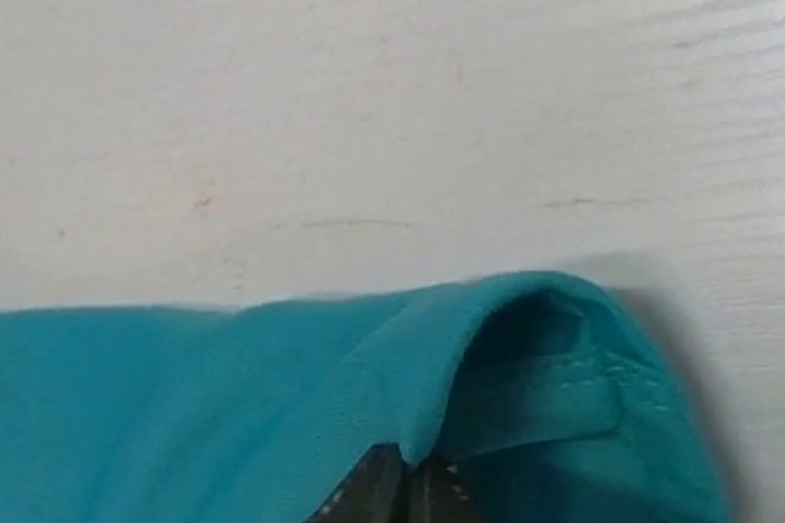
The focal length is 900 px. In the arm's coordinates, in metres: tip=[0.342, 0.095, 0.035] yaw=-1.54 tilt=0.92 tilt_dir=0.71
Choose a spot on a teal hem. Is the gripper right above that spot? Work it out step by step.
Teal hem: at (584, 386)
Where the gripper would land: (504, 440)
Gap right in the image ≈ 0.021 m
Gap up in the image ≈ 0.015 m
Image right, in the arm's axes = (cos(yaw), sin(yaw)) = (cos(-1.54), sin(-1.54)) = (0.031, -1.000)
Image up, in the arm's axes = (-sin(yaw), cos(yaw)) = (1.000, 0.031)
Move = gap right · image right + gap up · image up = 0.021 · (0.031, -1.000) + 0.015 · (1.000, 0.031) = (0.016, -0.021) m
New position = tip + move = (0.342, 0.095) + (0.016, -0.021) = (0.358, 0.074) m
Distance to move = √(0.016² + (-0.021)²) = 0.026 m
Lined up (within 0.02 m)? 0.026 ≥ 0.02, so no
